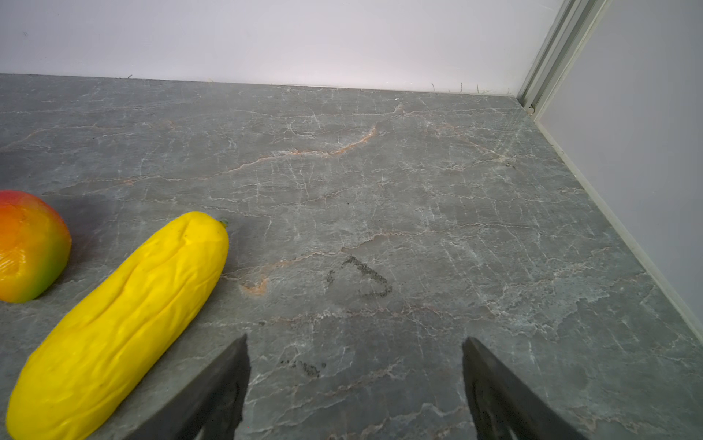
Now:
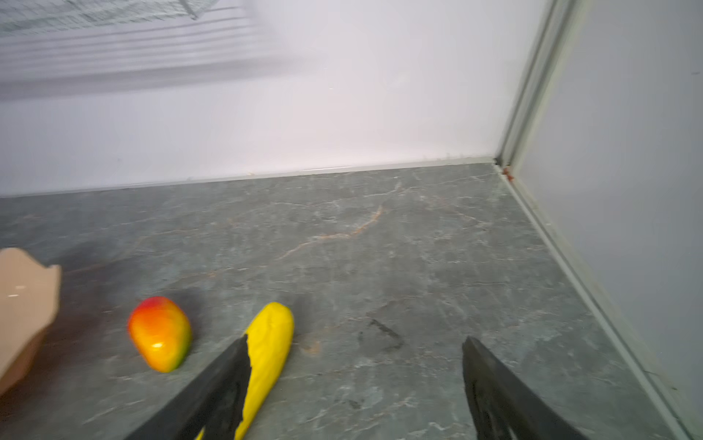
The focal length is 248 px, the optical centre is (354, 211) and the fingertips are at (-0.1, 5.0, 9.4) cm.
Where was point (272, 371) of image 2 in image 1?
[178, 311]
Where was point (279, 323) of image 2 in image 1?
[201, 240]
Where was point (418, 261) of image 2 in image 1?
[418, 192]
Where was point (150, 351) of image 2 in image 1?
out of view
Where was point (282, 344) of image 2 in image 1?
[202, 272]
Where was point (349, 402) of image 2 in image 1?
[302, 366]
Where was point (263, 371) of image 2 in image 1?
[158, 307]
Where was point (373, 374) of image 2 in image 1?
[343, 328]
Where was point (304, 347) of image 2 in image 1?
[245, 284]
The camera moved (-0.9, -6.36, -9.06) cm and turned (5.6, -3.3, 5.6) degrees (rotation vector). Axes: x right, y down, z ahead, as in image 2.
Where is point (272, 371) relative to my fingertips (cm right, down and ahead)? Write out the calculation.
Match in image 1: (178, 311)
Lens distortion: small
With the camera's turn undone = (178, 311) rotated by (-5.6, 3.3, -5.6) degrees = (203, 352)
Disparity in x = 203 - 272 = -69 px
Pixels from centre = 203 - 354 = -151 px
Depth = (focal length * move right - pixels from centre * move ahead) / disparity = (248 * (-0.9) - (-151) * (-9.06)) / (-69) = (-223.2 - 1368.06) / (-69) = -1591.26 / (-69) = 23.1 cm
Right of the camera ≈ -7.7 cm
Down from the camera ≈ 14.1 cm
From the fingertips = (right, down, depth) - fingertips = (-7.7, 14.1, 23.1) - (-0.1, 5.0, 9.4) = (-7.6, 9.1, 13.7) cm
Between the fingers? no
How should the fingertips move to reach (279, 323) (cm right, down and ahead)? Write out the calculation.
Match in image 1: (201, 240)
Lens distortion: small
With the camera's turn undone = (201, 240) rotated by (-5.6, 3.3, -5.6) degrees = (222, 278)
Disparity in x = 222 - 279 = -57 px
Pixels from centre = 222 - 354 = -132 px
Depth = (focal length * move right - pixels from centre * move ahead) / disparity = (248 * (-0.9) - (-132) * (-9.06)) / (-57) = (-223.2 - 1195.92) / (-57) = -1419.12 / (-57) = 24.9 cm
Right of the camera ≈ -7.6 cm
Down from the camera ≈ 10.5 cm
From the fingertips = (right, down, depth) - fingertips = (-7.6, 10.5, 24.9) - (-0.1, 5.0, 9.4) = (-7.5, 5.5, 15.5) cm
Between the fingers? no
